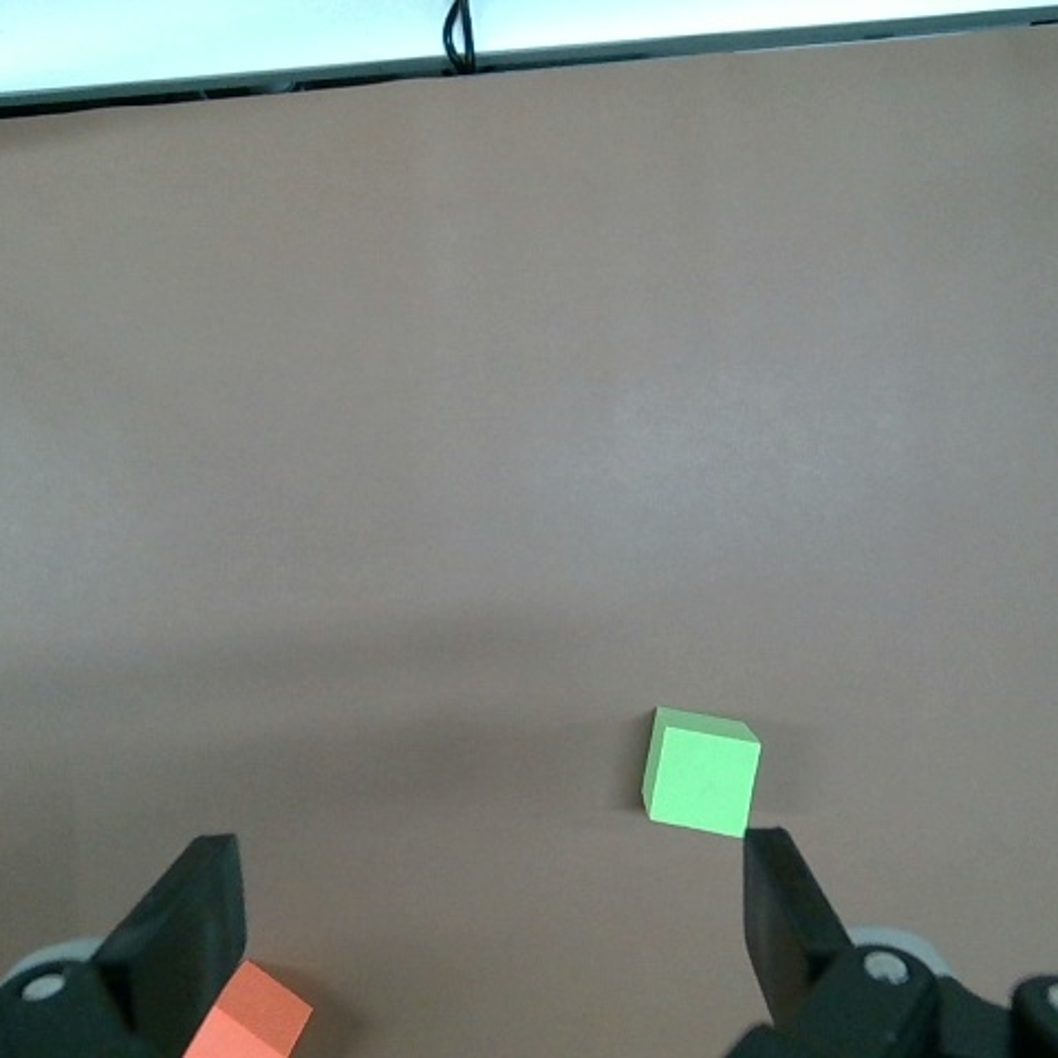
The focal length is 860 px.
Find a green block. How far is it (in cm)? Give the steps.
Position in the image: (702, 770)
Edges: (648, 762), (752, 782)
Apparent size = √((752 - 648)² + (782 - 762)²) = 106 px
Physical size ≈ 6.5 cm
Distance = focal length · physical size / apparent size = 860 · 6.5 / 106 = 52.7 cm
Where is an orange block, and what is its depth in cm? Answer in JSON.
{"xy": [254, 1019], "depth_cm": 54.4}
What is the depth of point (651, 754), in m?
0.569
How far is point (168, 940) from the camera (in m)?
0.119
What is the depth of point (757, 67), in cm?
57.9
